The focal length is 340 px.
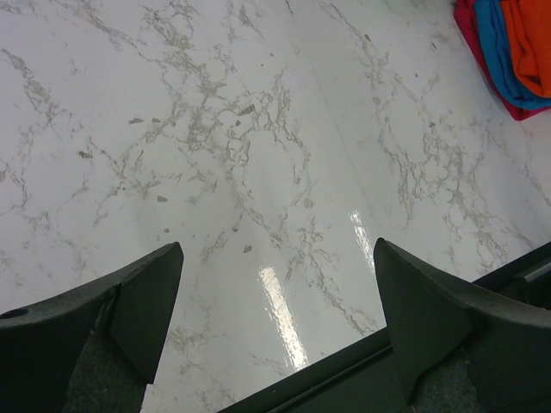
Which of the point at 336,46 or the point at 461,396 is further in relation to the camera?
the point at 336,46

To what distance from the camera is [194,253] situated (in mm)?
349

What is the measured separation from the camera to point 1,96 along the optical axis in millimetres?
327

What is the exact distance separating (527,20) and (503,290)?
1.315 ft

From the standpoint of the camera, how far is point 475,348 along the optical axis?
7.3 centimetres

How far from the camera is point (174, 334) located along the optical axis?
325 millimetres

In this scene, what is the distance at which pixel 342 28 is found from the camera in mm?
491

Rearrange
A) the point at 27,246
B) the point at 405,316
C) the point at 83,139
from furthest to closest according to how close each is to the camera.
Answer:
the point at 83,139, the point at 27,246, the point at 405,316

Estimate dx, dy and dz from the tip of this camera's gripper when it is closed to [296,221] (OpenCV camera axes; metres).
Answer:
(0.021, -0.003, 0.245)

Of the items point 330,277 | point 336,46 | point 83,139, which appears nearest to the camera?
point 83,139

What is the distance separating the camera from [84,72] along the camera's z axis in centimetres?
35.8

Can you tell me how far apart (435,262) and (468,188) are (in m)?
0.136

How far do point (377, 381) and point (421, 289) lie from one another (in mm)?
331

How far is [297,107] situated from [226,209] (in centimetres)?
16.6

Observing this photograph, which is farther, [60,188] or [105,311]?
[60,188]

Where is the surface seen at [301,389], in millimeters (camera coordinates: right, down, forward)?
(23, 190, 351)

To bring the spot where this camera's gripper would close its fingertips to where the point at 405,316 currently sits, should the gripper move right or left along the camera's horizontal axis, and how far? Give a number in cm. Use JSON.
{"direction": "right", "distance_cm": 4.4}

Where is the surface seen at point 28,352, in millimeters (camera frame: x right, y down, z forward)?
(-45, 26, 59)

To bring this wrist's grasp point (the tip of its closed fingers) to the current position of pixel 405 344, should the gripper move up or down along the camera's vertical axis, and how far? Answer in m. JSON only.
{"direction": "down", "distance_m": 0.028}

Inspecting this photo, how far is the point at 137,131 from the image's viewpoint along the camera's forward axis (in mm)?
361

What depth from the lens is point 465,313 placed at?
0.251ft

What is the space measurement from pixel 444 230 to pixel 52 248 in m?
0.463

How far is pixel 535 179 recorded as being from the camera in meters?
0.547

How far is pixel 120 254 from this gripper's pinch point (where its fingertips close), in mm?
237

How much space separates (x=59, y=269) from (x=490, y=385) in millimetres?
344

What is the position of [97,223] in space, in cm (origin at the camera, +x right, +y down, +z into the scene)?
(-17.8, 1.5, 32.7)

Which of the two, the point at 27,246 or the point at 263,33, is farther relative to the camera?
the point at 263,33
